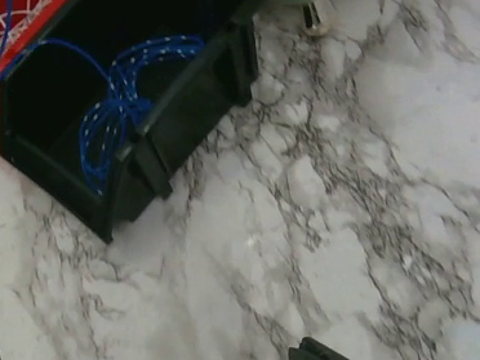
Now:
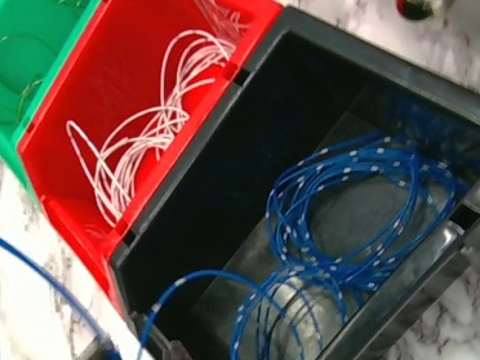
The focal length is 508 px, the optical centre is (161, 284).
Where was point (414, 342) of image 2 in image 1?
[203, 153]
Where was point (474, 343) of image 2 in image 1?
[236, 148]
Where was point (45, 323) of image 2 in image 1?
out of view
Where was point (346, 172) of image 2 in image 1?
[162, 53]
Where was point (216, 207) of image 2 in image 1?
[76, 60]
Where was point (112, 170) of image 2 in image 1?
out of view
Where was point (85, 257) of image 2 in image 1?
out of view
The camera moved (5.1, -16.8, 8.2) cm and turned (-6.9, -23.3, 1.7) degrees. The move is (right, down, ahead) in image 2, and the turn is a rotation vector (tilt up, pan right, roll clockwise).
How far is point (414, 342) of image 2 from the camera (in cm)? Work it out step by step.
Match in image 1: (203, 153)
Lens distortion: small
Corrected for the turn = (203, 153) rotated by (6.9, 23.3, -1.7) degrees = (433, 57)
Disparity in y = 57 - 342 = -285 px
Pixels from centre = 57 - 284 = -227 px
Depth = (focal length * move down - pixels from centre * move ahead) / disparity = (508 * (-16.8) - (-227) * 8.2) / (-285) = (-8534.4 - (-1861.4)) / (-285) = -6673 / (-285) = 23.4 cm
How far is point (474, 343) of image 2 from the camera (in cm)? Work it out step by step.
Match in image 1: (236, 148)
Lens distortion: small
Corrected for the turn = (236, 148) rotated by (6.9, 23.3, -1.7) degrees = (478, 44)
Disparity in y = 44 - 343 = -299 px
Pixels from centre = 44 - 284 = -240 px
Depth = (focal length * move down - pixels from centre * move ahead) / disparity = (508 * (-16.8) - (-240) * 8.2) / (-299) = (-8534.4 - (-1968)) / (-299) = -6566.4 / (-299) = 22.0 cm
